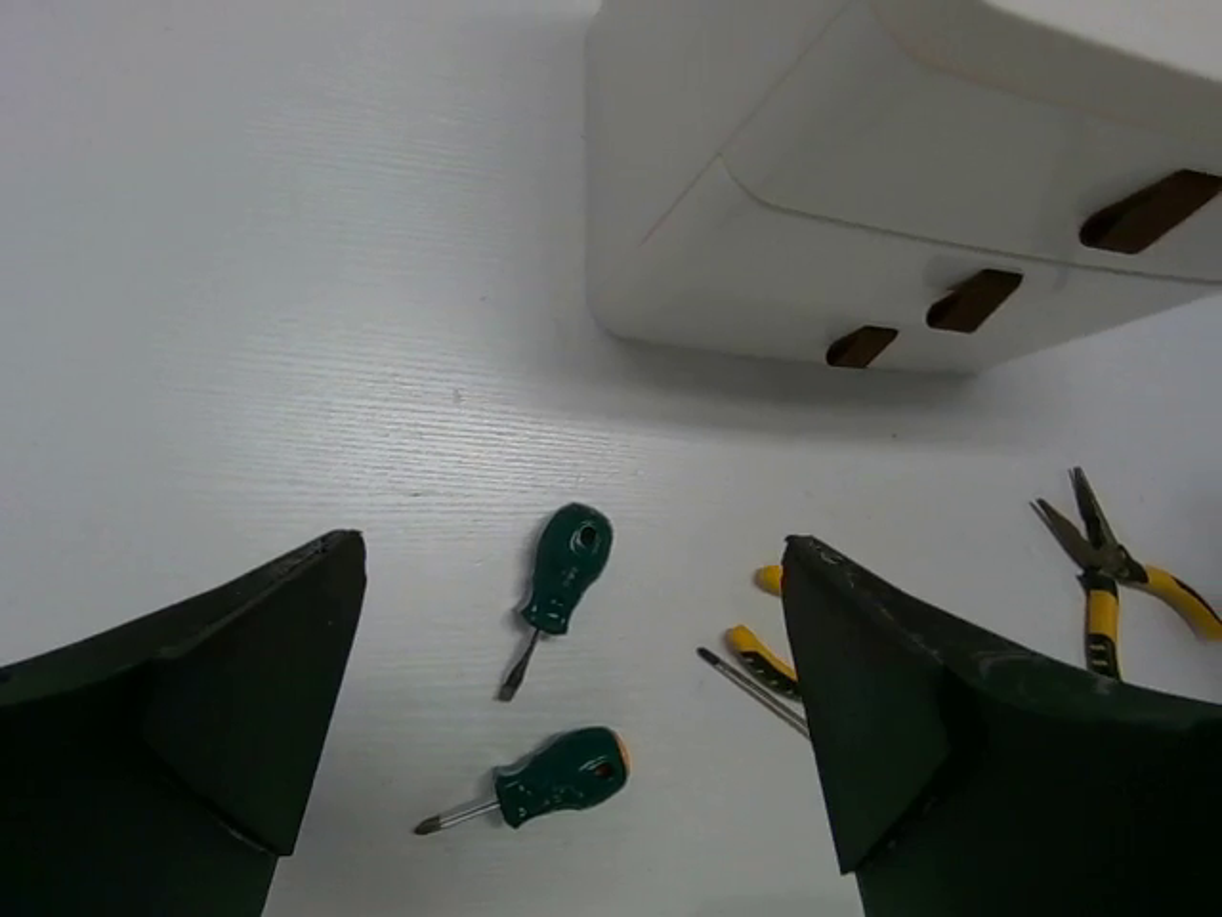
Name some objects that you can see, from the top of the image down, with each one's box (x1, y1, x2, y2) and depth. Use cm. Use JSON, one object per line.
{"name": "white plastic box", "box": [586, 0, 1222, 371], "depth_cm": 24.0}
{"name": "yellow black pliers", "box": [1033, 468, 1222, 680], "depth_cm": 46.7}
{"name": "green screwdriver", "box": [498, 502, 613, 701], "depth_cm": 34.6}
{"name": "green screwdriver", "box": [414, 726, 630, 835], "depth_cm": 33.3}

